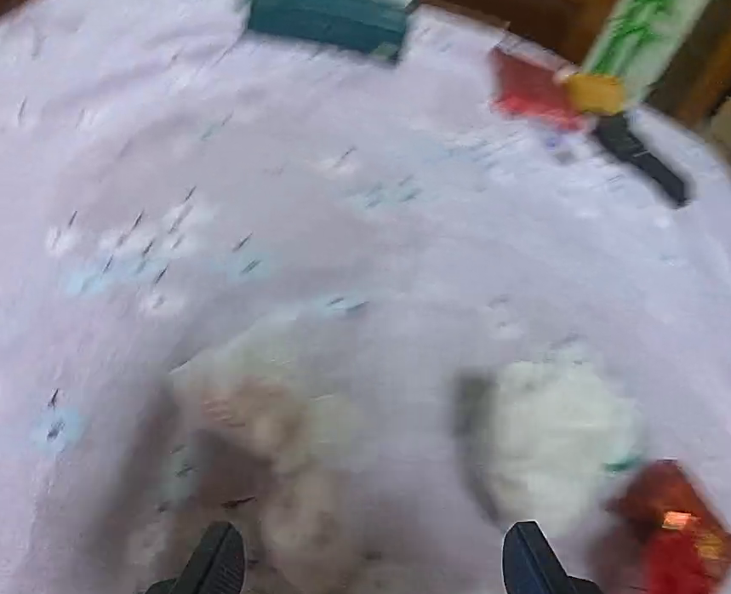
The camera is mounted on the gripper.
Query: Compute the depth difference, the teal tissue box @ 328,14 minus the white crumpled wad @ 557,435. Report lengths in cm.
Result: 23.9 centimeters.
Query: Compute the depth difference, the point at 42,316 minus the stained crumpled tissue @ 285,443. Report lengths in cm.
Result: 4.2 centimeters.
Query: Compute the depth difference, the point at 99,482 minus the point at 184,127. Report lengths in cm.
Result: -15.0 centimeters.
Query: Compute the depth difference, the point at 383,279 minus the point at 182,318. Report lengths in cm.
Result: 4.4 centimeters.
